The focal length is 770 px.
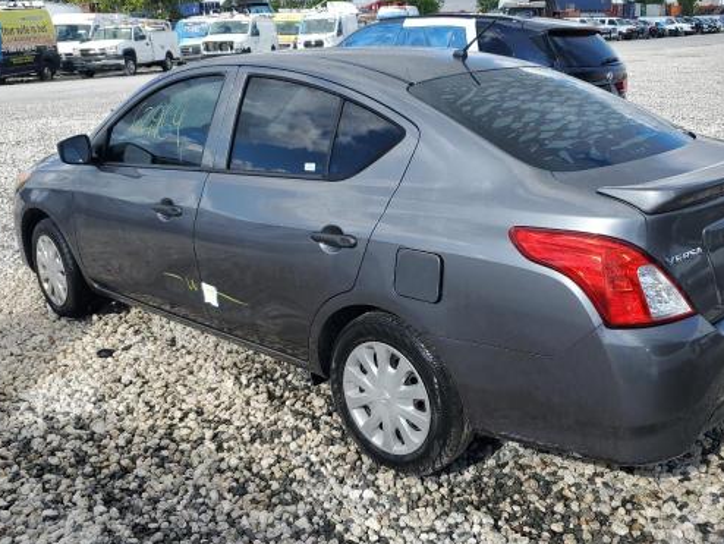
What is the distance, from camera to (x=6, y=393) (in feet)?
13.1

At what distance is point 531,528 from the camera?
277 cm

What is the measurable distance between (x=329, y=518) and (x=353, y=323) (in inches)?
29.3

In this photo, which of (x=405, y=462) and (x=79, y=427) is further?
(x=79, y=427)

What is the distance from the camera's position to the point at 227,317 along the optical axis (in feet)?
11.9

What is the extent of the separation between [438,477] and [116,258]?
2152mm

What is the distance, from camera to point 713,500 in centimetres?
284

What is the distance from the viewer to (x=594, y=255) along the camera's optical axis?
2.37 metres

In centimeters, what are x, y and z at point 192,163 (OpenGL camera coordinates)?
(-80, 51, -371)

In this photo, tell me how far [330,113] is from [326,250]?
0.60m

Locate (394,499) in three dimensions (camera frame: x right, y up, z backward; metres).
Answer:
(0.13, -0.89, -2.98)

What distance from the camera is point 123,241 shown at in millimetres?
4065

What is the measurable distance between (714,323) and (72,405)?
2.95m

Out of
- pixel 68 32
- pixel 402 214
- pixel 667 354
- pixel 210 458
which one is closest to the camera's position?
pixel 667 354

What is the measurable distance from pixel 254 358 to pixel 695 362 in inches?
98.0

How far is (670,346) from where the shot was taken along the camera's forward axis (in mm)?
2349

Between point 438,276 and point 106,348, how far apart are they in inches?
100

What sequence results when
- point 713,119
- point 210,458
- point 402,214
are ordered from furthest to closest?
1. point 713,119
2. point 210,458
3. point 402,214

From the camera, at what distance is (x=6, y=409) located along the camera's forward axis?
12.5 ft

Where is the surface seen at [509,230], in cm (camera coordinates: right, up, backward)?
(48, 13, -251)

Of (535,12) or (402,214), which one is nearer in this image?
(402,214)

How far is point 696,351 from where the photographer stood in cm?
240
